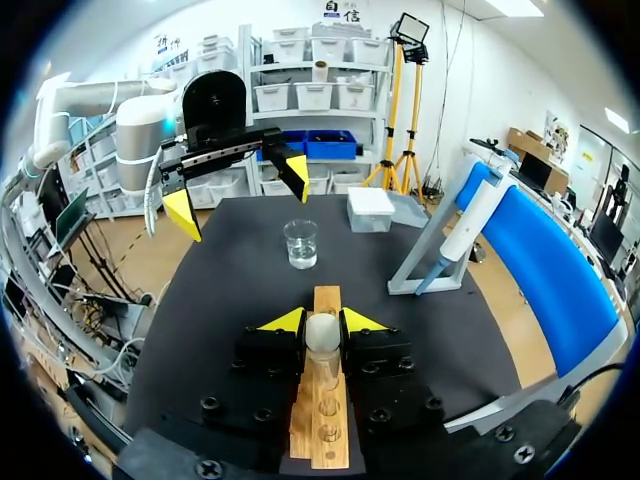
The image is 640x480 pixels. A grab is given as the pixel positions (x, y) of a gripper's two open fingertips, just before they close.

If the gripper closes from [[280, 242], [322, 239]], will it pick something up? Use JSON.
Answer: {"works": true}

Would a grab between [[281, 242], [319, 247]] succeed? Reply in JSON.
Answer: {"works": true}

